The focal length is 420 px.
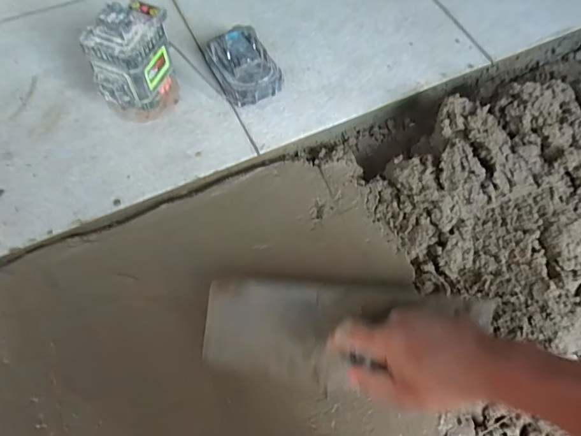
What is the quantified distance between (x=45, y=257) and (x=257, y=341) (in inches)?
10.82

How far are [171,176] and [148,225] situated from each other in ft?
0.23

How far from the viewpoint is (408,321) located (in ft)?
1.19

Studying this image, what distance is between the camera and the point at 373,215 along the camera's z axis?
1.744 feet

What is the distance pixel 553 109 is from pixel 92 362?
645mm

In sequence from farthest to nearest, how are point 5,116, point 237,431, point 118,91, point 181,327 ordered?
point 5,116 > point 118,91 > point 181,327 > point 237,431

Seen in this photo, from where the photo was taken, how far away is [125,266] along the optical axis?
50.2 centimetres

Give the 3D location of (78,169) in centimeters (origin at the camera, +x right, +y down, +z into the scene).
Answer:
(-27.8, -6.3, 54.6)

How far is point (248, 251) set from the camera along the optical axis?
0.52 meters

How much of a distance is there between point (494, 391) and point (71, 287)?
1.462 ft

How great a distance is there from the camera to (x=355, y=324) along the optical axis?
0.38m

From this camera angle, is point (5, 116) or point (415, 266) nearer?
point (415, 266)

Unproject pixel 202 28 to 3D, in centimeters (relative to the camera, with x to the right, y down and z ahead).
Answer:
(-14.1, -30.6, 67.4)

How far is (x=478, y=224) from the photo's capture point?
1.725ft

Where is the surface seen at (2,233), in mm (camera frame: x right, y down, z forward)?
(-350, 19, 506)

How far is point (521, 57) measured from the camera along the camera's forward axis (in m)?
0.69

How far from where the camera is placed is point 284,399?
43.0 cm

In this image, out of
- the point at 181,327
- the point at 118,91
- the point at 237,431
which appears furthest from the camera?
the point at 118,91

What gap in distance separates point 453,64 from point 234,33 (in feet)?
1.11

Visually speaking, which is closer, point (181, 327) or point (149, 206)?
point (181, 327)

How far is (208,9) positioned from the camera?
0.70 metres

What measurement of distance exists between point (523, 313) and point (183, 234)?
0.41 meters
